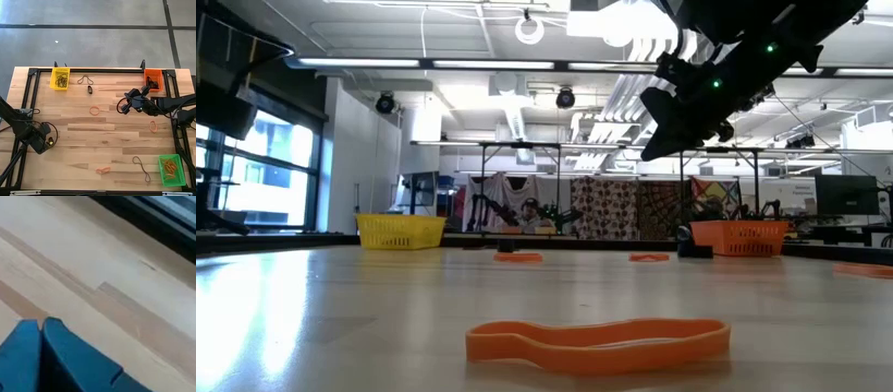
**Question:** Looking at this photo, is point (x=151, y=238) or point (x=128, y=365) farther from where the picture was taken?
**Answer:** Point (x=151, y=238).

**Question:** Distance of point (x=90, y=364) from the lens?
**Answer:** 8.0 centimeters.

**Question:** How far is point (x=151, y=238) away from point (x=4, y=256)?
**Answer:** 12.8 centimeters.

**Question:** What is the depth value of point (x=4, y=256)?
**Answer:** 30.6 centimeters.

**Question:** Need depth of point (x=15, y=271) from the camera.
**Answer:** 30.2 centimeters.

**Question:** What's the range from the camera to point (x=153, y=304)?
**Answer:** 32.0 centimeters.

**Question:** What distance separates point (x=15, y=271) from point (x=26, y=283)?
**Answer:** 1.4 centimeters.

